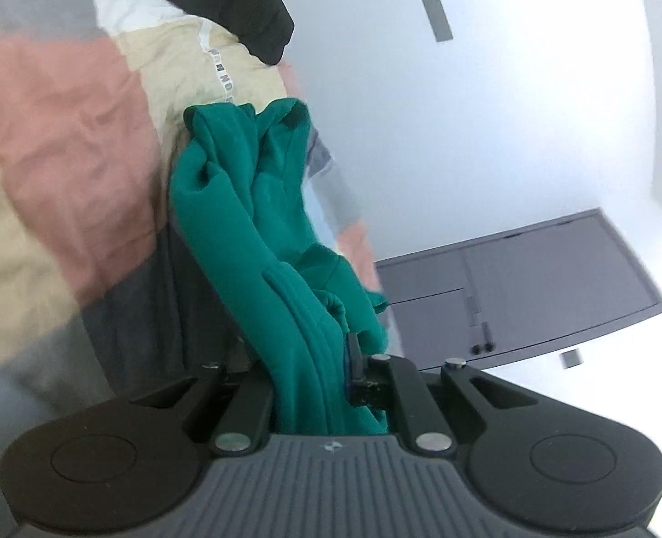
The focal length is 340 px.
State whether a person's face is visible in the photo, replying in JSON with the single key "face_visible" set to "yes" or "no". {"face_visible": "no"}
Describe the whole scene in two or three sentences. A black and grey gripper is at the bottom of the view, with a green piece of cloth between its jaws. The cloth stretches over a fabric patterned in pink, cream and grey, and a dark item sits at the top. Off to the right are a white wall and grey doors with dark handles.
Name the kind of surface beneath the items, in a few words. Fabric with large coloured patches
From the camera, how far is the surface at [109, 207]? 24 cm
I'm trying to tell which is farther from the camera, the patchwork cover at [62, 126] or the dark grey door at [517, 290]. the dark grey door
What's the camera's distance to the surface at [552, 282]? 162 cm
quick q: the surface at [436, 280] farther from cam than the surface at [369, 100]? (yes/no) yes
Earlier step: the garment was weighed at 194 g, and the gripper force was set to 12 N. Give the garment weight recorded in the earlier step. 194 g
